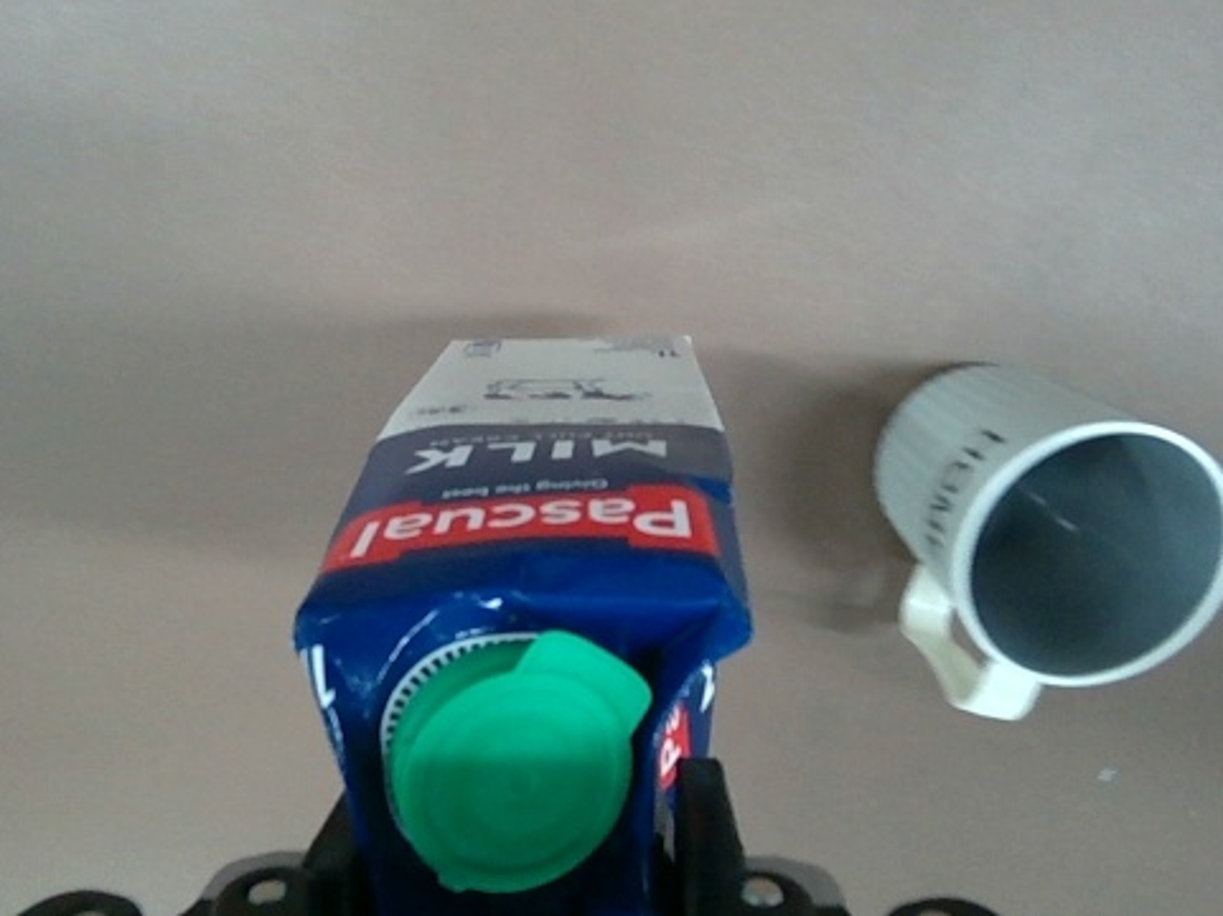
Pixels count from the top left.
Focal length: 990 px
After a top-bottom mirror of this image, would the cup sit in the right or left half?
Right
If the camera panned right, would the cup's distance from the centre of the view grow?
No
